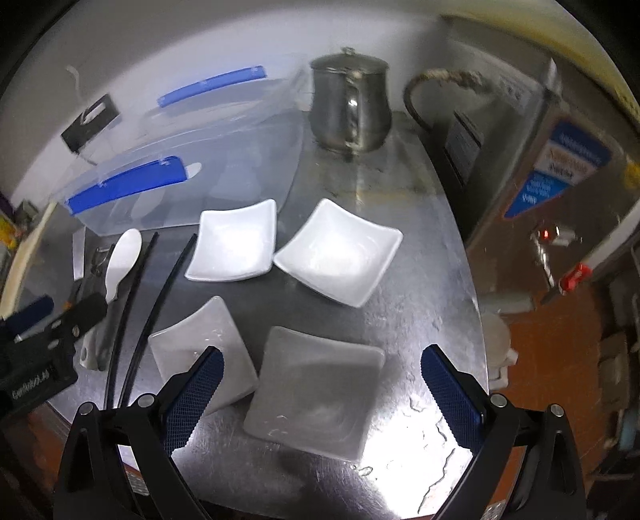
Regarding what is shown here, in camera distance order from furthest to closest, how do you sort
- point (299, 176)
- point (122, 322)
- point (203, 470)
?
point (299, 176), point (122, 322), point (203, 470)

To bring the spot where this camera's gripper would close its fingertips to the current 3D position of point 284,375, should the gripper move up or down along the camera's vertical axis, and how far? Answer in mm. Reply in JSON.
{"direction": "down", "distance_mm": 35}

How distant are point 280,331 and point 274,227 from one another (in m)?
0.10

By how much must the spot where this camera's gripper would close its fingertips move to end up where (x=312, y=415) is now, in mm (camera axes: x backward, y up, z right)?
(-19, -60, -5)

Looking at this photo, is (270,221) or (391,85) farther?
(391,85)

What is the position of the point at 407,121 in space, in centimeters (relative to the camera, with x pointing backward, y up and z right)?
(-37.5, 28.3, 16.6)

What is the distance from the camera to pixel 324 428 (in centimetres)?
14.3

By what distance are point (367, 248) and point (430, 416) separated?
0.16m

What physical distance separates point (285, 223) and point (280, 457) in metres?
0.24

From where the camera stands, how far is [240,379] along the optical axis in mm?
162

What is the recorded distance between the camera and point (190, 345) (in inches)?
6.93

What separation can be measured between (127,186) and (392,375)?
1.019 feet

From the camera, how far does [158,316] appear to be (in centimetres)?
22.7

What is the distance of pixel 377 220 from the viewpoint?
0.27m

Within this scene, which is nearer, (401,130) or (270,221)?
(270,221)

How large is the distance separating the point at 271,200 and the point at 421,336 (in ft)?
0.63

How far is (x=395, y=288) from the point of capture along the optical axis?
0.23 m

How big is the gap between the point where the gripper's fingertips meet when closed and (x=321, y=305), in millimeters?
94

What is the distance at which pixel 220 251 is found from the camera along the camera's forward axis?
22.9 centimetres

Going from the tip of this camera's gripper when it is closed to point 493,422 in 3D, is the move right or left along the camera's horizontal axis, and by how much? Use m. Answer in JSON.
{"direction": "right", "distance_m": 0.054}

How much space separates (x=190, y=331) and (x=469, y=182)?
0.38 meters

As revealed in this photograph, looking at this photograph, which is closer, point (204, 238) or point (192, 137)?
point (192, 137)

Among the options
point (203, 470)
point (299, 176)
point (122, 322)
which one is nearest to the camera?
point (203, 470)

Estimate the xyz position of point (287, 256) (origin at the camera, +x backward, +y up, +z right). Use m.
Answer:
(-0.207, 0.014, -0.026)

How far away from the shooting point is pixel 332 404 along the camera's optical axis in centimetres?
15.1

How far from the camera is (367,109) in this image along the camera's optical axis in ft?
0.84

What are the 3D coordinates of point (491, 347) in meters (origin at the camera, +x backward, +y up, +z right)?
(-0.485, -0.186, 0.435)
